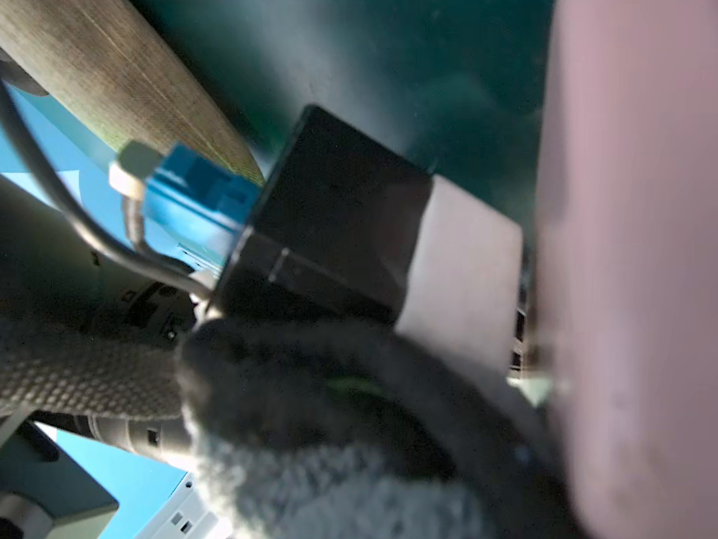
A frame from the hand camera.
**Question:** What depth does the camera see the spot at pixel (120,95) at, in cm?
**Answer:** The depth is 16.0 cm.

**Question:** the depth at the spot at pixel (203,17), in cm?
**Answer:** Looks like 14.3 cm.

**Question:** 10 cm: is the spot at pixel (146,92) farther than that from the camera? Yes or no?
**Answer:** yes

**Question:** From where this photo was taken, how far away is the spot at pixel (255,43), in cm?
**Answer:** Roughly 13.8 cm.

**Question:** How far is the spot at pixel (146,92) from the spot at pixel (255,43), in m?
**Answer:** Estimated: 0.048 m.

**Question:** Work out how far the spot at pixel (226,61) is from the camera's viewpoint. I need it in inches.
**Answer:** I'd estimate 6.1 in.

